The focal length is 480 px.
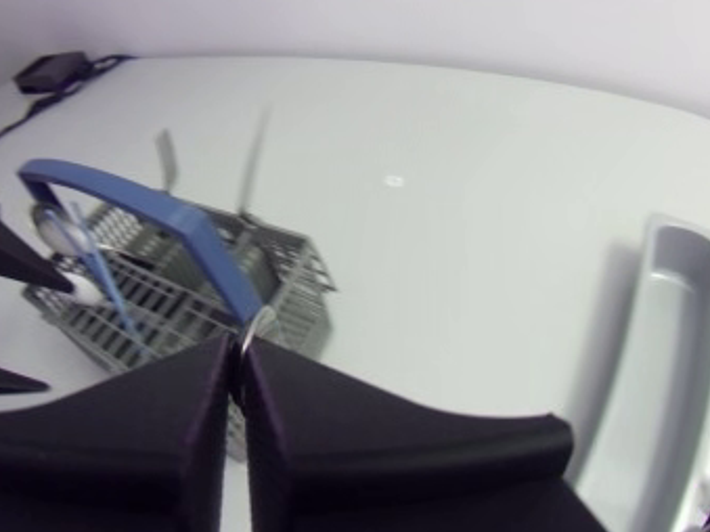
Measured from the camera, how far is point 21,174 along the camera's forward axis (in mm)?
296

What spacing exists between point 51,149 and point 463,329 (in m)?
0.790

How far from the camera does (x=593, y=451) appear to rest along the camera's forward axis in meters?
0.272

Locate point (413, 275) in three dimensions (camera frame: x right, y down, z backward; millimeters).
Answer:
(55, 9, -446)

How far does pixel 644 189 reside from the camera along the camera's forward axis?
462 mm

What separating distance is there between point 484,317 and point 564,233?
129 millimetres

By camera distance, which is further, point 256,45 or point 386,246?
point 256,45

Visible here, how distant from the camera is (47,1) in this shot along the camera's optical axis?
89.8 centimetres

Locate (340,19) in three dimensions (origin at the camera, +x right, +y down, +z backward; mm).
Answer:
(-9, -393, -698)

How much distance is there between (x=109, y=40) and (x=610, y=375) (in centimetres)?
117.2

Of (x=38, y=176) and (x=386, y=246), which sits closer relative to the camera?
(x=38, y=176)

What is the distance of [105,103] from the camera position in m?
0.815

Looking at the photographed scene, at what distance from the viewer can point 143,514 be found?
0.039 metres

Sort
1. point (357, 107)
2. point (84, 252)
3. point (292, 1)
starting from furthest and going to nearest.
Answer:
1. point (292, 1)
2. point (357, 107)
3. point (84, 252)

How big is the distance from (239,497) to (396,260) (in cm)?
25.6

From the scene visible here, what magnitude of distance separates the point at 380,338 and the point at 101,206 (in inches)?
11.15

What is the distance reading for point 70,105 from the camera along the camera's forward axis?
2.811ft

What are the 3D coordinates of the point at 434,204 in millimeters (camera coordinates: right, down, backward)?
(86, -63, -499)

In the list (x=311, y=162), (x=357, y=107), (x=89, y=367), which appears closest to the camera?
(x=89, y=367)

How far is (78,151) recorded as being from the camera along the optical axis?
710 mm

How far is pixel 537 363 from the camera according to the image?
370 millimetres

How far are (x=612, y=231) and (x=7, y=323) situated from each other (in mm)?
701

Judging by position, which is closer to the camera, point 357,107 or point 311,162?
point 311,162
